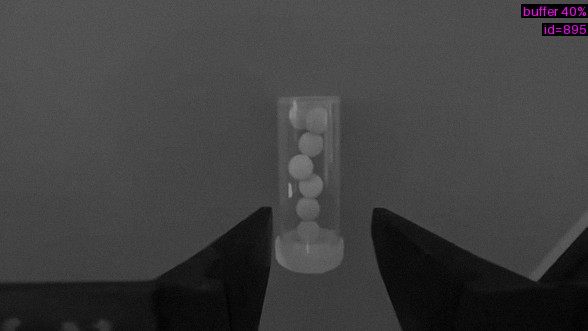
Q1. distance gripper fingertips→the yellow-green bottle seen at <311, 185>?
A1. 1.4 cm.

